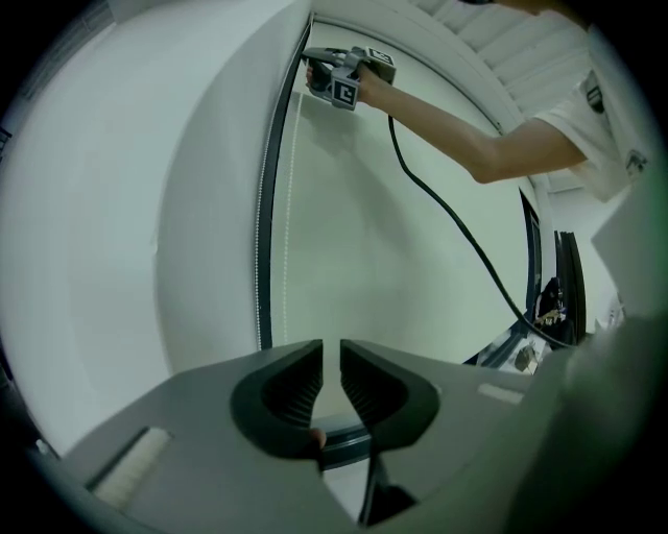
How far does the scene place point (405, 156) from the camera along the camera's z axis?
0.335m
